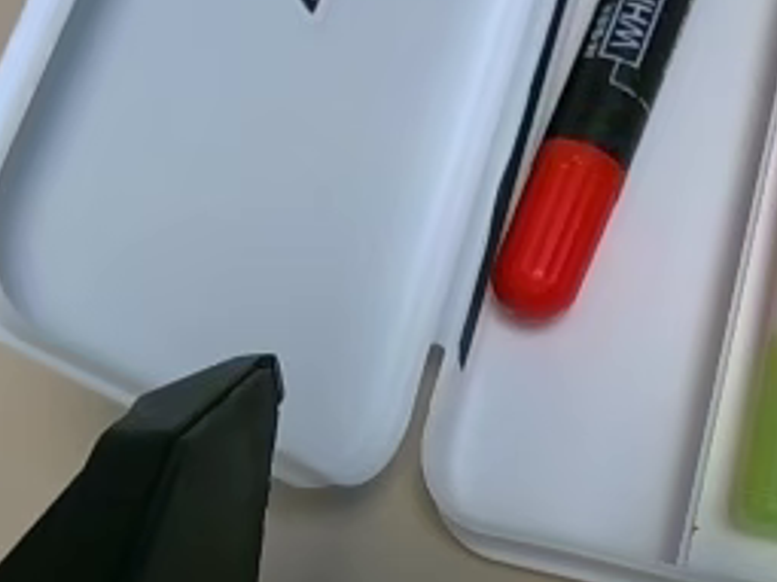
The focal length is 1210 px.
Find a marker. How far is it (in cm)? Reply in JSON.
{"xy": [610, 89], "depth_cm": 22.8}
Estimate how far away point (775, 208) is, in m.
0.23
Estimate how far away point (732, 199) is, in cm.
23.4
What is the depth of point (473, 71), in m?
0.23
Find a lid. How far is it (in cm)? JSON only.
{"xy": [239, 144], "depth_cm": 18.5}
